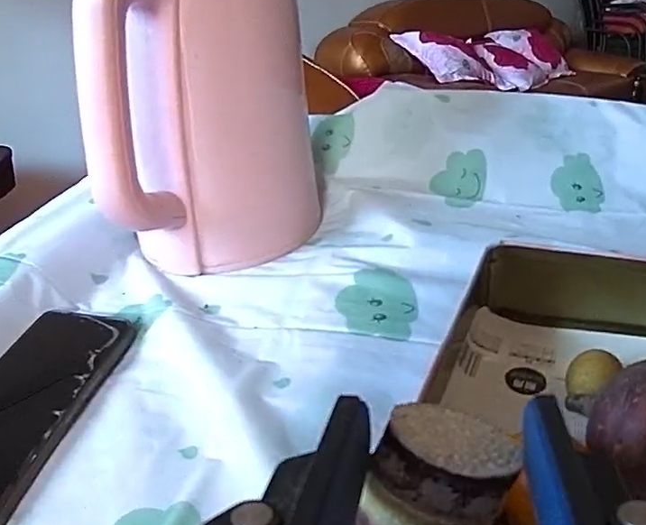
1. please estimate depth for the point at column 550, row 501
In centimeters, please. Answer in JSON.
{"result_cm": 8.0}
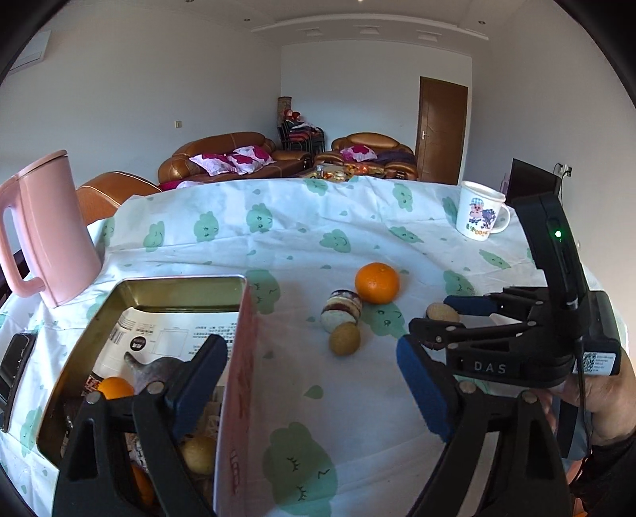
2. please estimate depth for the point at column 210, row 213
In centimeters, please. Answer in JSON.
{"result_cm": 38.6}
